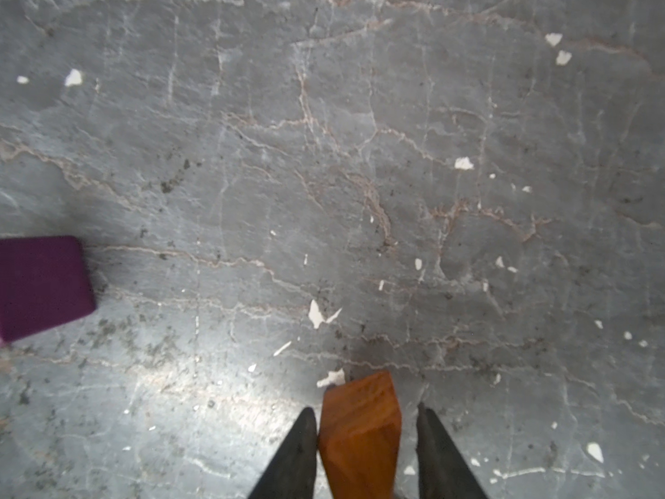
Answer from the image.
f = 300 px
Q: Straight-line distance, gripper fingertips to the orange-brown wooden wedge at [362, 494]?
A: 1.8 cm
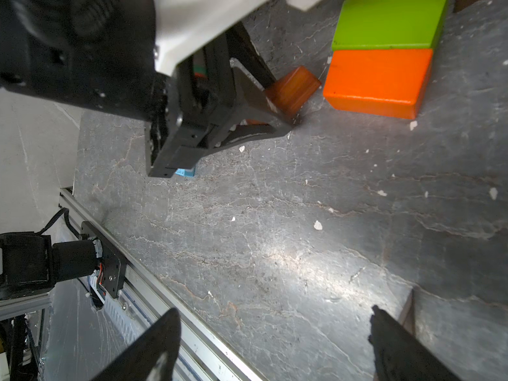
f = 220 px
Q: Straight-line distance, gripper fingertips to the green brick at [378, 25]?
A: 16.7 cm
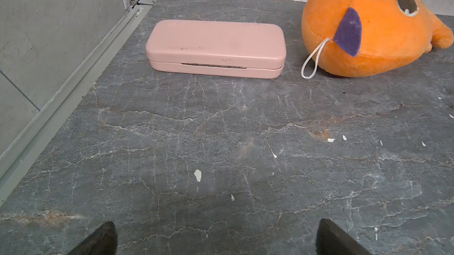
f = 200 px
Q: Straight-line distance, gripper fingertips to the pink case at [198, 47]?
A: 18.1 cm
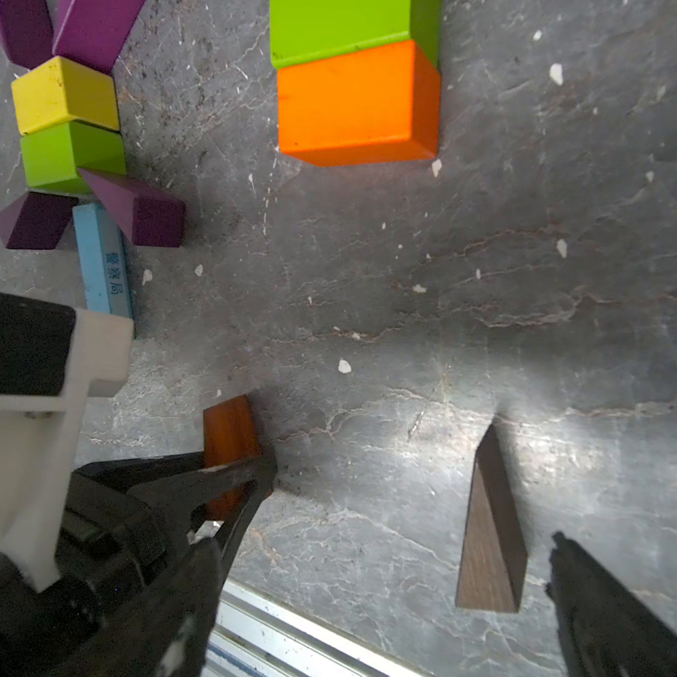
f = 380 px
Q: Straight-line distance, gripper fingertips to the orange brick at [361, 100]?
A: 13.8 cm
